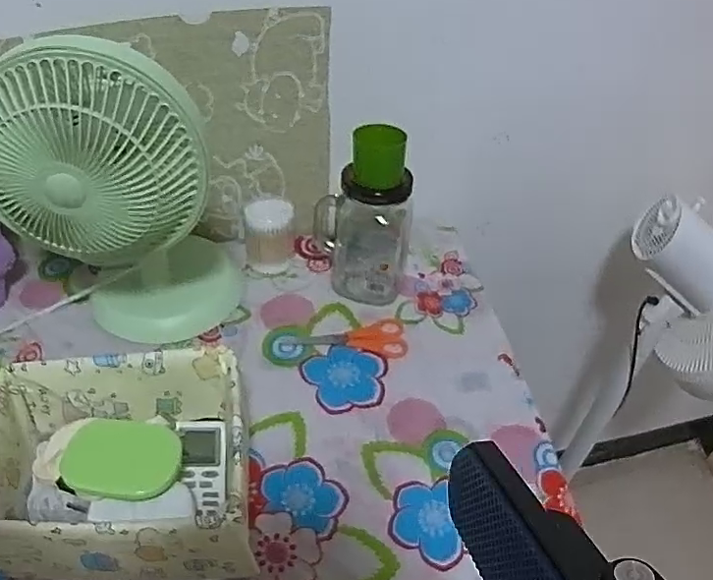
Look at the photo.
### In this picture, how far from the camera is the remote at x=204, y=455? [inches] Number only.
18.3

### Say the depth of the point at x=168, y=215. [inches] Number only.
18.5

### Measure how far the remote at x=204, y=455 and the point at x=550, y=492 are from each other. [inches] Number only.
11.7

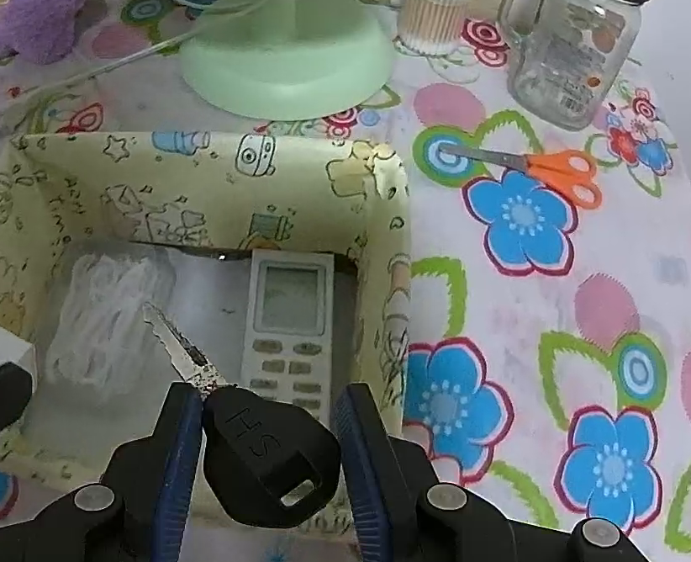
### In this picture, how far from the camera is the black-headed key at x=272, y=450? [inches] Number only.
4.4

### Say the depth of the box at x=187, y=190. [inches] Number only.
9.4

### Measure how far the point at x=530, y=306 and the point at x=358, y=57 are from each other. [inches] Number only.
8.8

